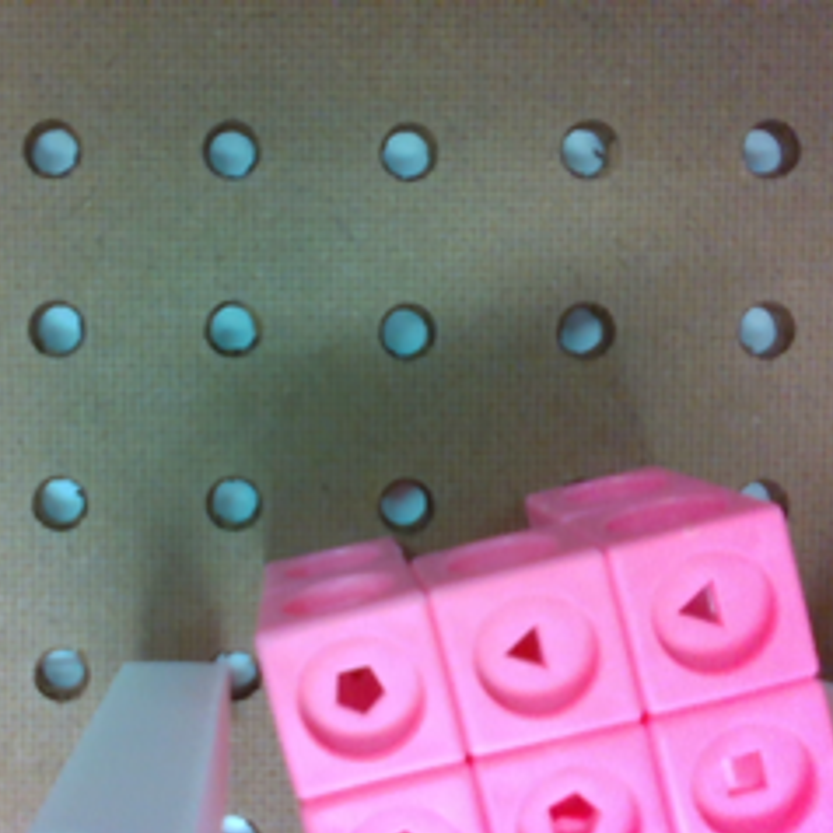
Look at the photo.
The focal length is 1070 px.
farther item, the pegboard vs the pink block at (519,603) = pegboard
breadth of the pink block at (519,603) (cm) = 2
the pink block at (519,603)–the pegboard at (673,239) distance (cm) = 6
